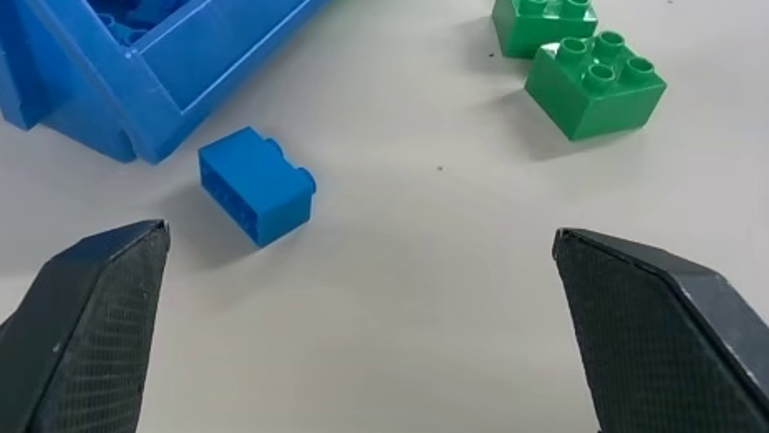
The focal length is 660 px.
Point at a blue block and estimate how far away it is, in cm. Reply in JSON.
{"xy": [257, 184], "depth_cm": 18.4}
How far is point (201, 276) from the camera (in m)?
0.18
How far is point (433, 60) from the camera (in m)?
0.26
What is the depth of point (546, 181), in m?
0.21
